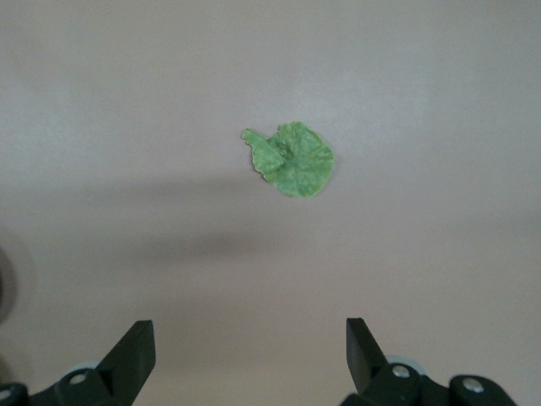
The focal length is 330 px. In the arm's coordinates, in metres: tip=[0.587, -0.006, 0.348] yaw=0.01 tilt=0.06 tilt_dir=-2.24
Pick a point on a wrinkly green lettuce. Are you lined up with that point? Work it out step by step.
Wrinkly green lettuce: pixel (293, 160)
Spot straight below the gripper: (271, 206)
Offset right in the picture ≈ 0.035 m
Offset up in the picture ≈ 0.072 m
Picture right, in the arm's axes = (cos(yaw), sin(yaw)) = (cos(0.01), sin(0.01)) = (1.000, 0.010)
Picture up, in the arm's axes = (-sin(yaw), cos(yaw)) = (-0.010, 1.000)
Move = offset right · picture right + offset up · picture up = 0.035 · (1.000, 0.010) + 0.072 · (-0.010, 1.000) = (0.034, 0.072) m
Goal = tip + move = (0.587, -0.006) + (0.034, 0.072) = (0.621, 0.066) m
Length of the move = √(0.034² + 0.072²) = 0.080 m
Lined up (within 0.02 m)? 0.080 ≥ 0.02, so no
